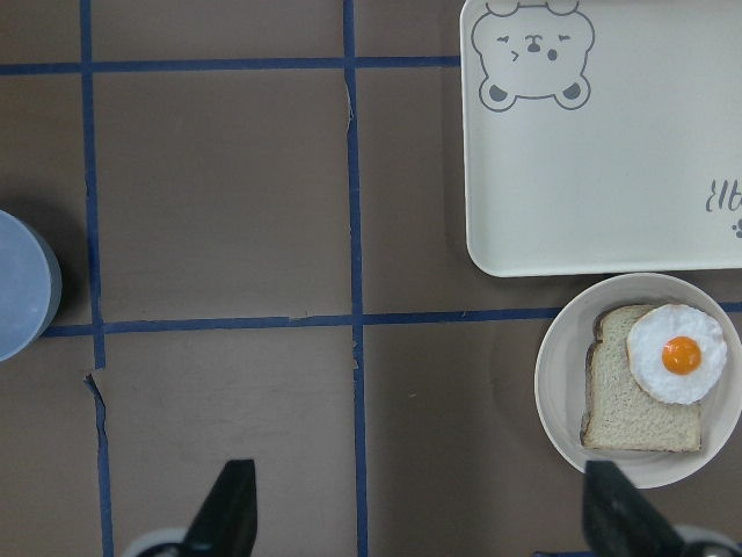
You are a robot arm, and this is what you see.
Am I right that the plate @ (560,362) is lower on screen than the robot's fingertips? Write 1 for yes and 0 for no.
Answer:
0
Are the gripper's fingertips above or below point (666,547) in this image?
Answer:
above
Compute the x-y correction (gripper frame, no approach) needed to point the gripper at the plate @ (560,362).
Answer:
right: 6.3in, down: 2.3in
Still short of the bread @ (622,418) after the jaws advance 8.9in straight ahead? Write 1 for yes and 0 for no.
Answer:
1
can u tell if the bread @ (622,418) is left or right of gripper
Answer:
right
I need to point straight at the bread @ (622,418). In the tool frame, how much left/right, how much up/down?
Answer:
right: 8.4in, down: 4.2in
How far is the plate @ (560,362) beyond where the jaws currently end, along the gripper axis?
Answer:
13.6in
